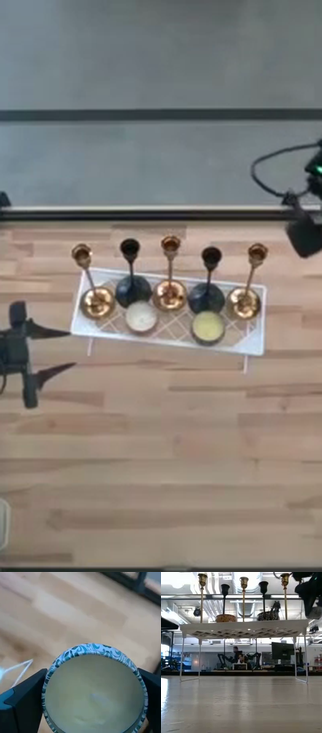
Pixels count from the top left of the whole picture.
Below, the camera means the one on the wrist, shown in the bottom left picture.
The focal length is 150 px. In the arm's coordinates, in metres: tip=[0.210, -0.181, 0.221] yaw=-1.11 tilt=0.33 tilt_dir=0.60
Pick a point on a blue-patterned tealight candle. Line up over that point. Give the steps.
Blue-patterned tealight candle: at (95, 690)
Where the gripper would land: (93, 677)
Gap right in the picture: about -0.001 m
Gap up in the picture: about -0.003 m
Picture right, in the arm's axes = (cos(yaw), sin(yaw)) = (cos(-1.11), sin(-1.11)) = (0.445, -0.896)
Picture up, in the arm's axes = (-sin(yaw), cos(yaw)) = (0.896, 0.445)
Move = gap right * picture right + gap up * picture up = -0.001 * (0.445, -0.896) + (-0.003) * (0.896, 0.445) = (-0.003, 0.000) m
Goal = tip + move = (0.210, -0.181) + (-0.003, 0.000) = (0.207, -0.181) m
Length of the move = sqrt((-0.003)^2 + 0.000^2) = 0.003 m
Lined up before the move (within 0.02 m)? 0.003 < 0.02, so yes
